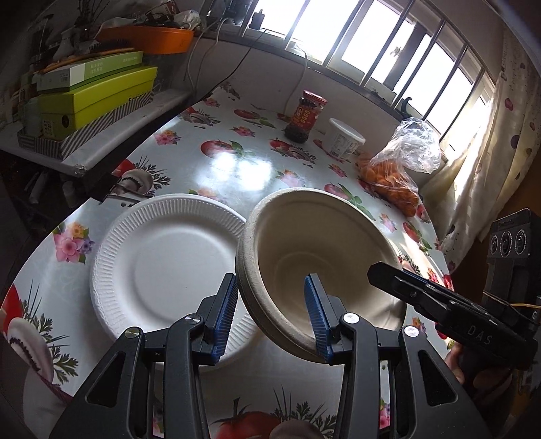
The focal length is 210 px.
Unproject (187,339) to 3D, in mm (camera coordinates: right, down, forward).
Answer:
(-30, 42, 65)

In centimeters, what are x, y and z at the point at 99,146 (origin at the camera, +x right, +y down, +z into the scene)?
(-30.1, -14.4, 25.7)

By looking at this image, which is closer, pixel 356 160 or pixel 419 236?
pixel 419 236

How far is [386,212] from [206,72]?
671 millimetres

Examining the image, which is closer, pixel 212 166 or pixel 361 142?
pixel 212 166

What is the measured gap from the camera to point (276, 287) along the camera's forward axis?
0.501 feet

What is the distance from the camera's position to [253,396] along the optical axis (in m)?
0.137

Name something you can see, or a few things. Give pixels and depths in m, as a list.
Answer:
- bowl [321,250]: 0.177 m

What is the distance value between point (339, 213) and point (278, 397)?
178mm

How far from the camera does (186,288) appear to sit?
0.565 ft

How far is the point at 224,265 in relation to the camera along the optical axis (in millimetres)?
200

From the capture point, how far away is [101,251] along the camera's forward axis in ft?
0.477

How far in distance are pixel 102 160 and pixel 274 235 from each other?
350mm

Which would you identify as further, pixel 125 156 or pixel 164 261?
pixel 125 156

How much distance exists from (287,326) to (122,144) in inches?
17.04

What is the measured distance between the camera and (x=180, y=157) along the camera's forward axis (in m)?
0.302

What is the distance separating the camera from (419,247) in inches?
16.63

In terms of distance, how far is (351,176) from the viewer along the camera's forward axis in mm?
510
